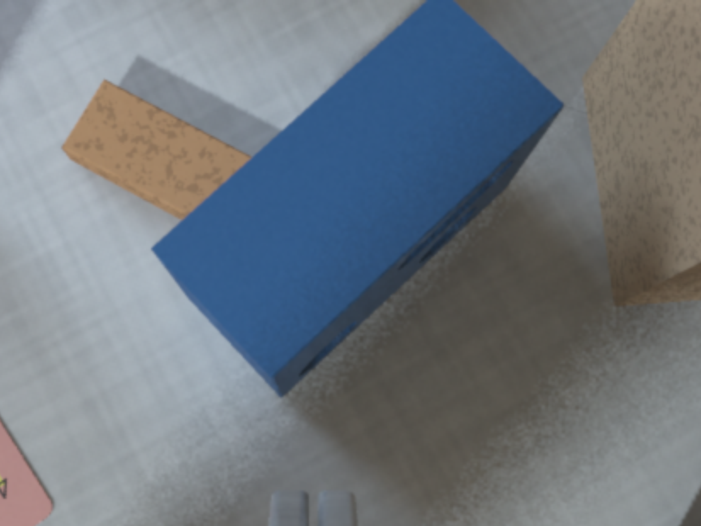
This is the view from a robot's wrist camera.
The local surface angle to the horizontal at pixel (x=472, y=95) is 0°.
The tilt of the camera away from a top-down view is 13°.
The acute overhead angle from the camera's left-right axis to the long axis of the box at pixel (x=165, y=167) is 28°.
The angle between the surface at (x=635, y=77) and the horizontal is 90°.
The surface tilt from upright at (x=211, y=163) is 90°.
